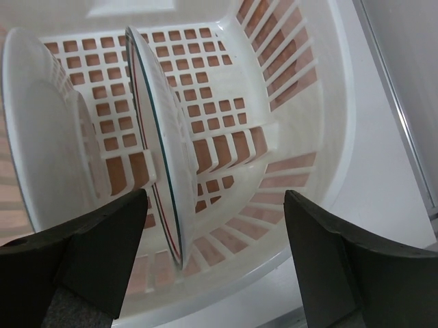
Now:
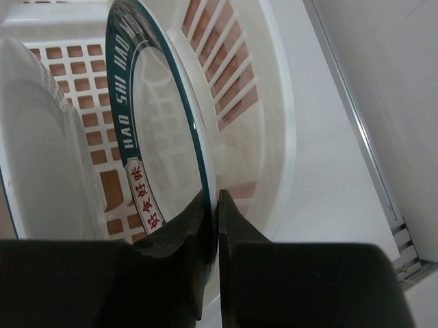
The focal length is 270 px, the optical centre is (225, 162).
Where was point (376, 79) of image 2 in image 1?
[419, 64]
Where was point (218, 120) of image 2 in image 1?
[270, 101]
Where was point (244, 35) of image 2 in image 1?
[305, 21]
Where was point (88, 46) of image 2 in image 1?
[153, 34]
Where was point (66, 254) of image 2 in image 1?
on the gripper
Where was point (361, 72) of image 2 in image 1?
[403, 57]
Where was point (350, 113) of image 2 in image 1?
[390, 99]
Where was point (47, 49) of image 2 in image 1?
[119, 37]
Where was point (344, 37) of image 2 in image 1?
[387, 23]
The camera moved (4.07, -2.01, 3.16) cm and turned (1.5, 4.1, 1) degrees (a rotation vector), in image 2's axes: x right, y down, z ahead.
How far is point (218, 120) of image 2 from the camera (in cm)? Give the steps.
Same point in image 1: (270, 101)
Lens distortion: small
With the camera's turn undone = (270, 101) rotated by (-1.5, -4.1, -1) degrees = (249, 108)
Shift in x = 249 − 218 = 31 px
Pixels from centre = 249 − 225 = 24 px
Depth = (focal length × move right − pixels from centre × move ahead) / shift = (270 × 4.07 − 24 × 3.16) / 31 = (1098.9 − 75.84) / 31 = 1023.06 / 31 = 33.0 cm
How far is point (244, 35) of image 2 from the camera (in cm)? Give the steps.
Same point in image 1: (305, 21)
Lens distortion: small
With the camera's turn undone = (305, 21) rotated by (-1.5, -4.1, -1) degrees = (281, 31)
Shift in x = 281 − 244 = 37 px
Pixels from centre = 281 − 225 = 56 px
Depth = (focal length × move right − pixels from centre × move ahead) / shift = (270 × 4.07 − 56 × 3.16) / 37 = (1098.9 − 176.96) / 37 = 921.94 / 37 = 24.9 cm
